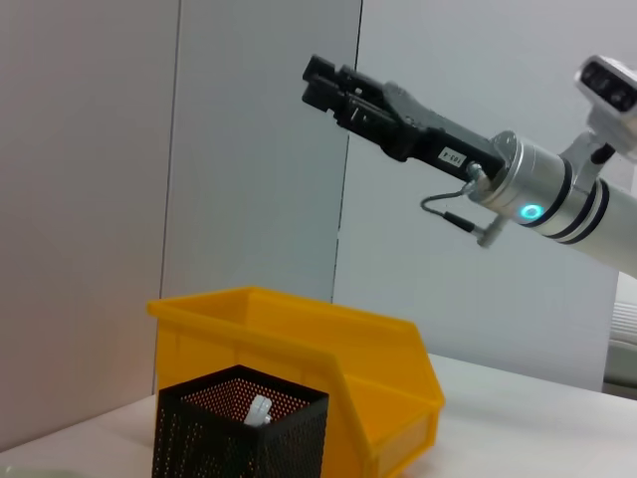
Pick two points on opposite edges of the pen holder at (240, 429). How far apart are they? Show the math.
True span ≈ 9.7 cm
Edges: (156, 421), (325, 421)
Span in the image = 325 - 156 = 169 px
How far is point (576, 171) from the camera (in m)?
0.492
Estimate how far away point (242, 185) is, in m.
0.725
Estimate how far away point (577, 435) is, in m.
0.638
